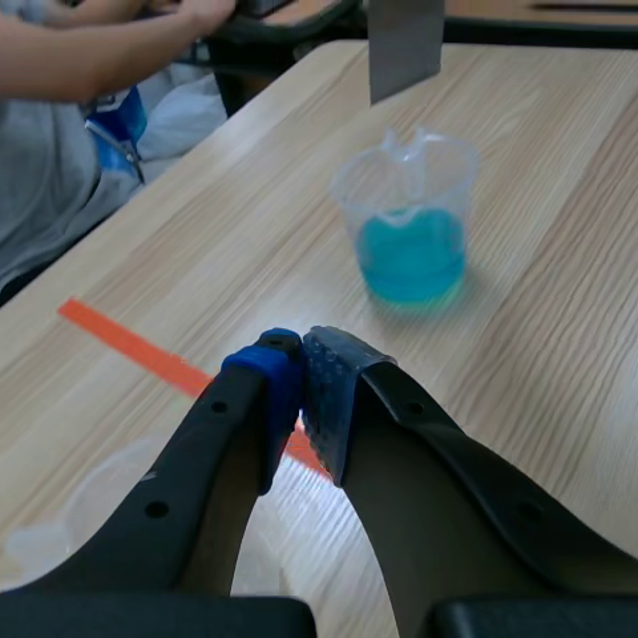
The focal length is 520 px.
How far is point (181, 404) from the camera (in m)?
0.371
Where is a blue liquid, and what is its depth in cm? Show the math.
Pixel: (411, 262)
Edges: (361, 266), (464, 248)
Size in pixels = √((464 - 361)² + (266 - 248)²) = 105 px
Physical size ≈ 6.9 cm
Distance = focal length × physical size / size in pixels = 520 × 6.9 / 105 = 34.2 cm
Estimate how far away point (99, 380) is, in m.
0.406
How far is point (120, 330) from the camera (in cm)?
43.8
